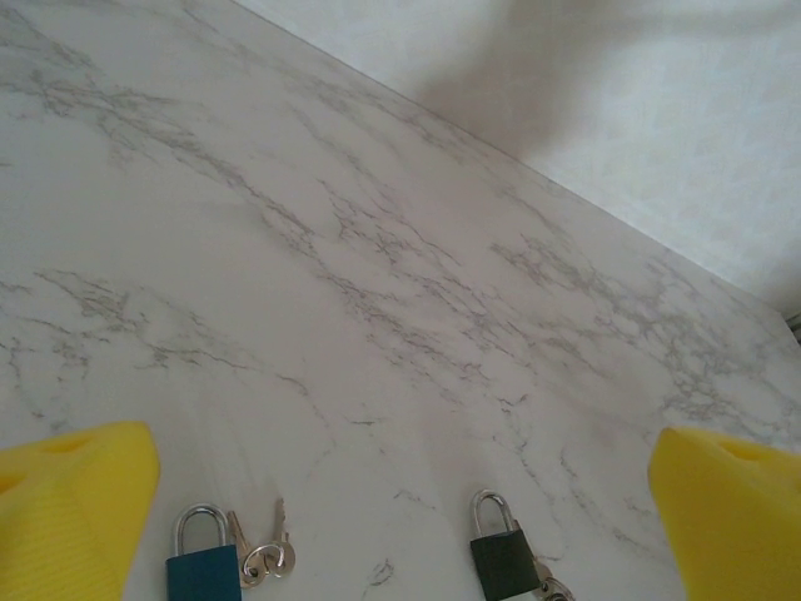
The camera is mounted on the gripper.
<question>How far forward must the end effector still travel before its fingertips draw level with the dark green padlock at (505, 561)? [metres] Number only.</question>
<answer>0.077</answer>
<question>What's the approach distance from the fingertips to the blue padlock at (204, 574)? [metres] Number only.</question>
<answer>0.034</answer>
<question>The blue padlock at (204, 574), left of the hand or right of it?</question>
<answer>left</answer>
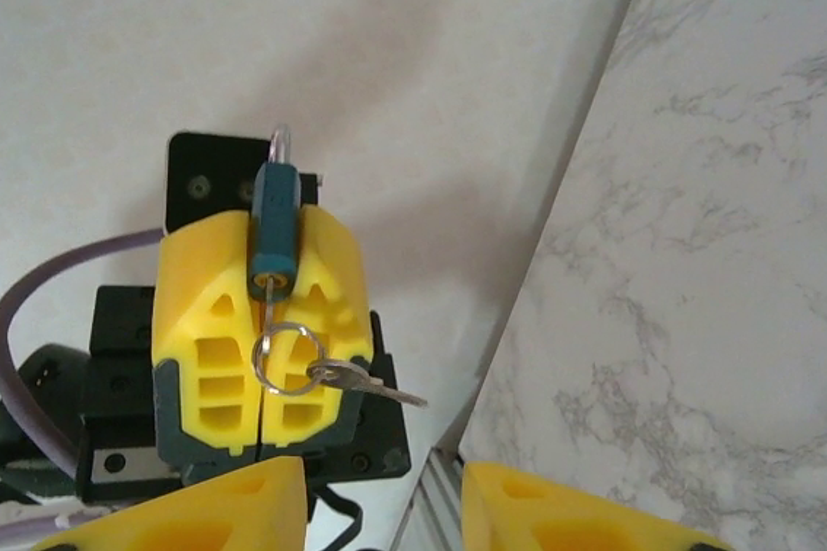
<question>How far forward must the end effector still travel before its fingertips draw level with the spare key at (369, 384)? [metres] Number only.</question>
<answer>0.049</answer>
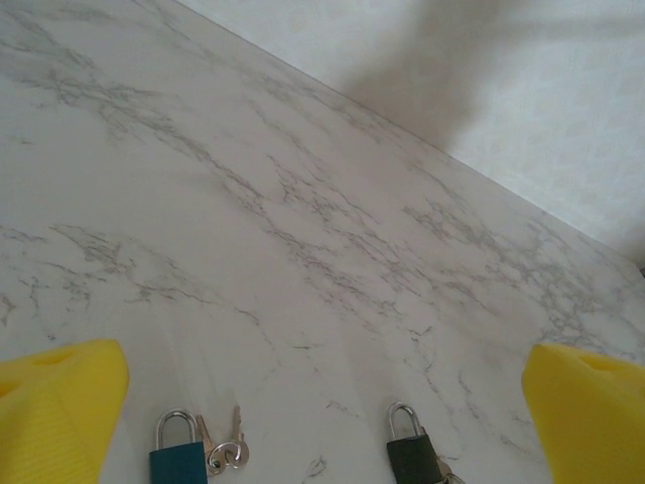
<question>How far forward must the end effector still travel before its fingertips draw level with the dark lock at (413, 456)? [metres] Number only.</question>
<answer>0.078</answer>
